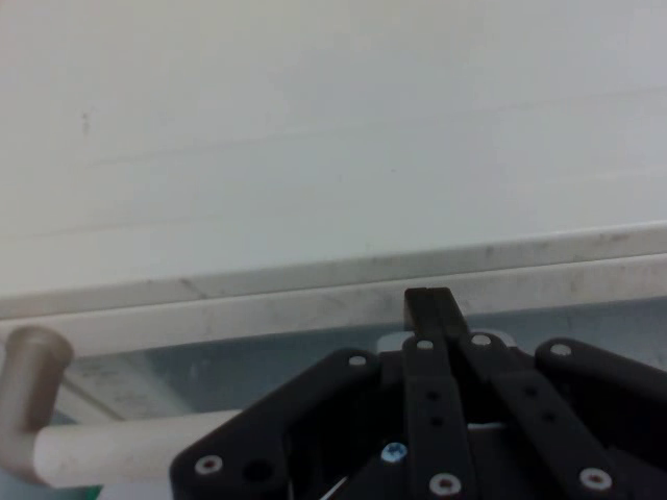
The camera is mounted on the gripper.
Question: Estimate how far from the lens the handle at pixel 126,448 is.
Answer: 7.3 in

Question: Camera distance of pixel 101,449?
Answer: 7.3 in

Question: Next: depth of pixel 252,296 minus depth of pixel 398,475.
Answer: 3.4 in

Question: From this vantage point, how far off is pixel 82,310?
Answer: 7.8 in

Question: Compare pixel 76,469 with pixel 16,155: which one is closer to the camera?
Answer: pixel 76,469

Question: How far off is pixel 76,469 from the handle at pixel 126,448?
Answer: 0.7 in

